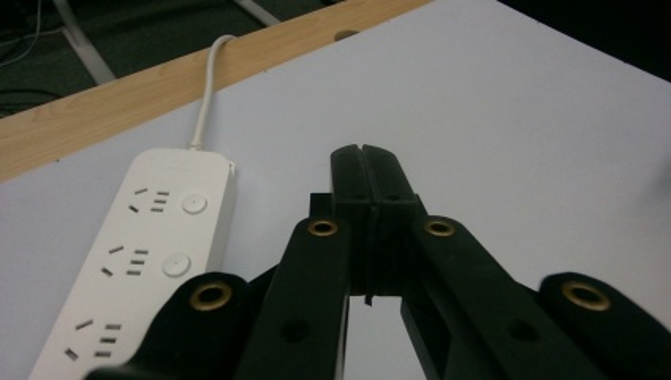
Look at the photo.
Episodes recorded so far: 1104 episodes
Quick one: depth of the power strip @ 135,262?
The depth is 19.3 cm.
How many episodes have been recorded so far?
So far, 1104 episodes have been recorded.
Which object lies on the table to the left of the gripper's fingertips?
A white power strip
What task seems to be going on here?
The gripper seems to be working near a power strip, perhaps to press a button or plug something in, though the exact task isn't clear.
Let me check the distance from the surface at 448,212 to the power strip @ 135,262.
Somewhere around 22.5 cm.
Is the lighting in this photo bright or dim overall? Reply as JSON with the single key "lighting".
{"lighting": "dim"}
